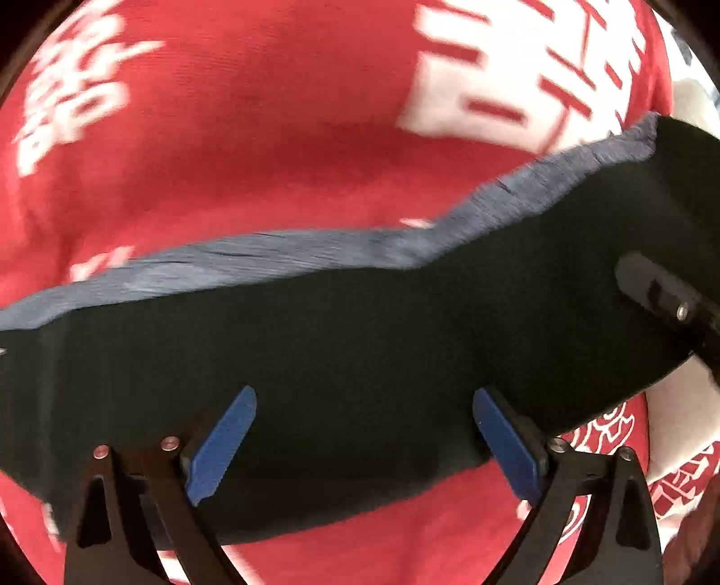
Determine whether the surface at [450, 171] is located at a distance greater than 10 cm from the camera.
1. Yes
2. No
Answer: 1
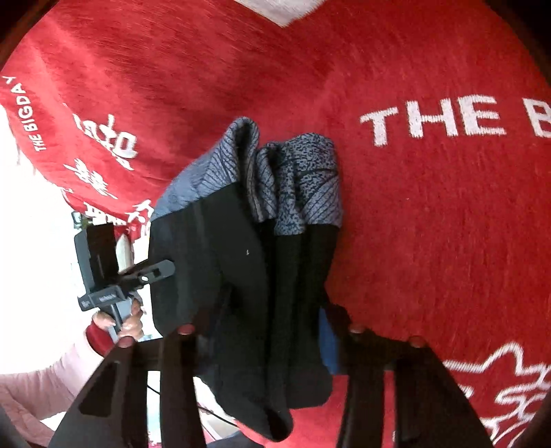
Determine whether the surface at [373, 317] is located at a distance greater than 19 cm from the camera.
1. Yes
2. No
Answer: 2
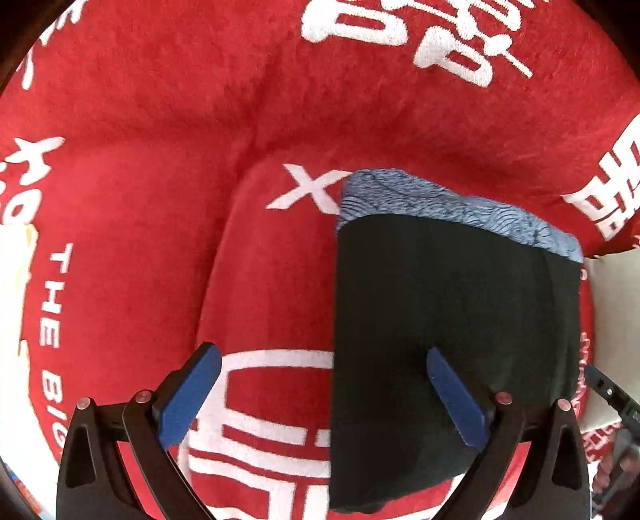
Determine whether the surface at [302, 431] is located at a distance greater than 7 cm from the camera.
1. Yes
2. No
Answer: 1
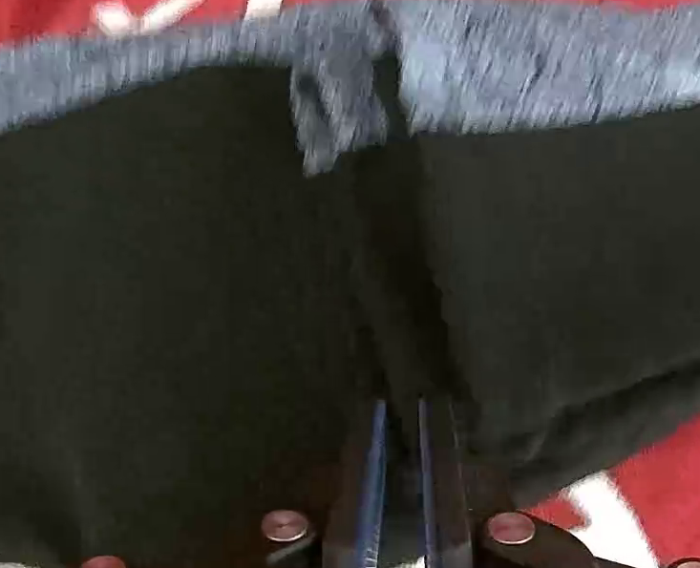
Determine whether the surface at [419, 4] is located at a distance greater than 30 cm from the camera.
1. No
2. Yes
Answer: 1
